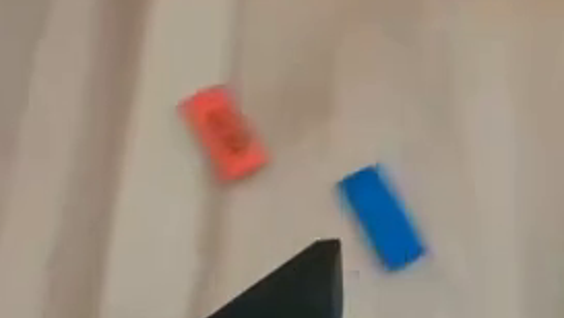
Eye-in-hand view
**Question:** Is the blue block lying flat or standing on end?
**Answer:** Looks to be lying flat

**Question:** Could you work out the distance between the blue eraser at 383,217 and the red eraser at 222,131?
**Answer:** Somewhere around 8.5 cm.

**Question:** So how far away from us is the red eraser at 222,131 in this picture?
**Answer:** Approximately 31.8 cm.

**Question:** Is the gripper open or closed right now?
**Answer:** Can't tell for sure, since only one black pointed shape shows at the bottom edge.

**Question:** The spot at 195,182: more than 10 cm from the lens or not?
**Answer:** yes

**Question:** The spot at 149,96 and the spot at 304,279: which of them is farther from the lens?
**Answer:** The spot at 149,96, it's more distant.

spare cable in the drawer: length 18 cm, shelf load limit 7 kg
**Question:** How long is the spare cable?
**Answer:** The spare cable is 18 cm long.

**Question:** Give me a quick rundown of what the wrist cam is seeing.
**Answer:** Two small rectangular blocks, one orange-red with a dark mark on top and one blue, are on a pale beige surface with soft streaks. The blue one is to the right of and lower than the red one. A black pointed shape, probably part of the gripper, comes in from the bottom edge, and the image is blurry.

